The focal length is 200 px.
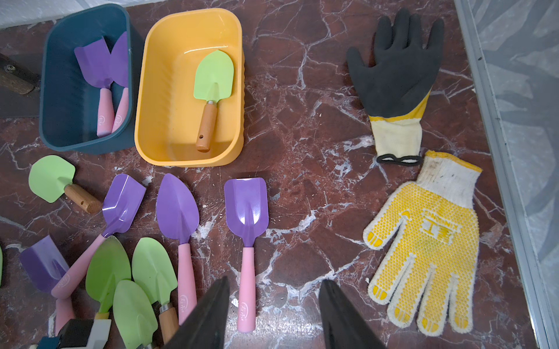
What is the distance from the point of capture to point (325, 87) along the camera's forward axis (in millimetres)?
347

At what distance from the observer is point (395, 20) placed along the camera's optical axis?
338mm

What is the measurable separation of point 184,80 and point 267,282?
1.211 ft

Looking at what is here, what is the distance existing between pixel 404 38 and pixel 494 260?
0.339 m

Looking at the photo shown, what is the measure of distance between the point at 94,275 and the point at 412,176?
0.533 metres

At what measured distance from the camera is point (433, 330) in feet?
0.858

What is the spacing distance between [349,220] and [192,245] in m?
0.257

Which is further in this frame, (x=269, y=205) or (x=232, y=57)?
(x=232, y=57)

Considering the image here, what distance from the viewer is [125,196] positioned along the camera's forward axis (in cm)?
34.1

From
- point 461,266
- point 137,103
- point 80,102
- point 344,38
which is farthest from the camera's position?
point 80,102

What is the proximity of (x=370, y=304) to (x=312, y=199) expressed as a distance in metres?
0.160

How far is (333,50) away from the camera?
358mm

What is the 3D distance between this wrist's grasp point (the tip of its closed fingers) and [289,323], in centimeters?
24.7

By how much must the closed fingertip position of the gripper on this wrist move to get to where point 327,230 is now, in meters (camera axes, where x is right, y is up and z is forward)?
(0.083, -0.029, 0.210)

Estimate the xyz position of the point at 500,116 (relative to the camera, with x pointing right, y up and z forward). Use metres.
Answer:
(0.404, 0.098, 0.348)

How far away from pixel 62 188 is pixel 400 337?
60.3 cm

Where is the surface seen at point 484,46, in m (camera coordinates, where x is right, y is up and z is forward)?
(0.400, 0.226, 0.369)

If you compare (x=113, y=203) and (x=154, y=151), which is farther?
(x=113, y=203)

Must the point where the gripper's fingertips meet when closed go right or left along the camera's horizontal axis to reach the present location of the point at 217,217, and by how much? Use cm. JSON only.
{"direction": "left", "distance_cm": 9.3}

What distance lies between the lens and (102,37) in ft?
1.262

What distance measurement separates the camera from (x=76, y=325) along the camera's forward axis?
24.7 cm

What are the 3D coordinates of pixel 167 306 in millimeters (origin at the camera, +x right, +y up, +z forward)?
(-161, -186, 299)

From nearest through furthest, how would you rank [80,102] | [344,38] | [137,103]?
[137,103], [344,38], [80,102]

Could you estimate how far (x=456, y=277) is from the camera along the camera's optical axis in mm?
269

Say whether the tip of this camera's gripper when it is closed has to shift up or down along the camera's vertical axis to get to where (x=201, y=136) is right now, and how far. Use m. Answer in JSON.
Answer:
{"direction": "up", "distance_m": 0.110}

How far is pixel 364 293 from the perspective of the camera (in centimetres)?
28.4

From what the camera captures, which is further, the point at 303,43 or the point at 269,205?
the point at 303,43
